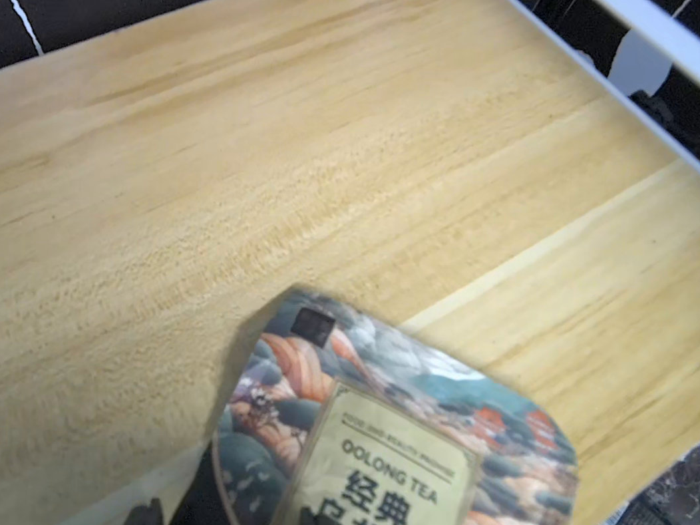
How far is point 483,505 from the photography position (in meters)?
0.105

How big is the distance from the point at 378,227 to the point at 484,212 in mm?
32

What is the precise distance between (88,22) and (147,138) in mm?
318

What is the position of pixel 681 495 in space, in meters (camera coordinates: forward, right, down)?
(0.490, 0.296, 0.204)

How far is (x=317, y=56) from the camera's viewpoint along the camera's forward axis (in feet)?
0.518

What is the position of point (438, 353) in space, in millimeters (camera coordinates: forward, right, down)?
(119, 20, 22)

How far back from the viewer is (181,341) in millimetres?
104

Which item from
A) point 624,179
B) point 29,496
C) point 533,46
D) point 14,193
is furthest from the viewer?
point 533,46

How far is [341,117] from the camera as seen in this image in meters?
0.148

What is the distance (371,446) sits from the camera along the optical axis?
0.337 ft

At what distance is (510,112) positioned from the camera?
16.5cm

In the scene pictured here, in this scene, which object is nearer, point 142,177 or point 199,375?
point 199,375

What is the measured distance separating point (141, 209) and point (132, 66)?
0.053 meters

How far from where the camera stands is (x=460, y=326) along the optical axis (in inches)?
4.93

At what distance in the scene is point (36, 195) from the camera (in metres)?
0.112

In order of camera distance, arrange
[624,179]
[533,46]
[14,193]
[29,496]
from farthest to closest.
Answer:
[533,46], [624,179], [14,193], [29,496]

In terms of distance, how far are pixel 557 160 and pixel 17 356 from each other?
0.164 metres

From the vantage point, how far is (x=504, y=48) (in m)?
0.179

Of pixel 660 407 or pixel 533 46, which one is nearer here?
pixel 660 407

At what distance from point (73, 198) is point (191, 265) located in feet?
0.130

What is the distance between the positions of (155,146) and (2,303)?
6.0 cm

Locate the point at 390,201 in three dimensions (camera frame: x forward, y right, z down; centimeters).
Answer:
(13.8, 1.0, -1.7)

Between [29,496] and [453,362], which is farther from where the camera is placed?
[453,362]
